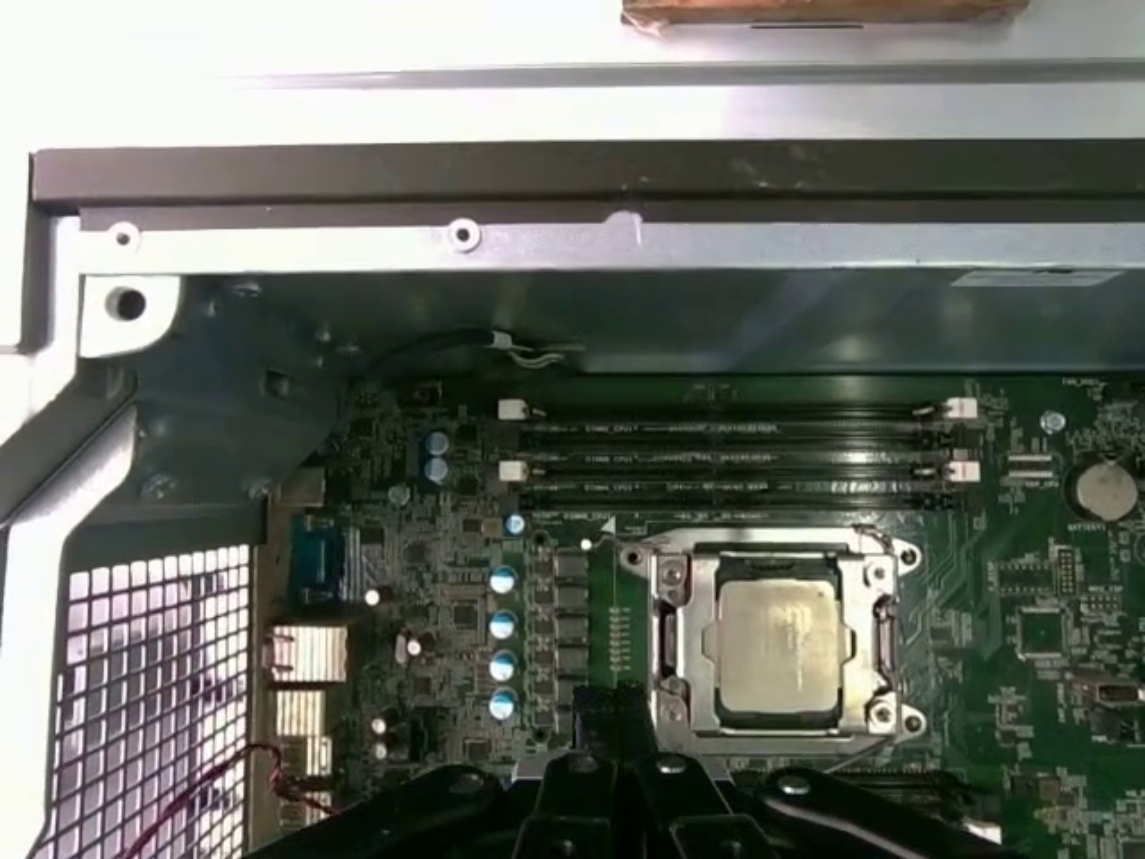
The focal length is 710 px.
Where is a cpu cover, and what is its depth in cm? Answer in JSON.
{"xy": [678, 645], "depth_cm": 23.7}
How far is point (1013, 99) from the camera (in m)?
0.278
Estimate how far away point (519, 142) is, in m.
0.102
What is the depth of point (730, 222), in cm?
10.1
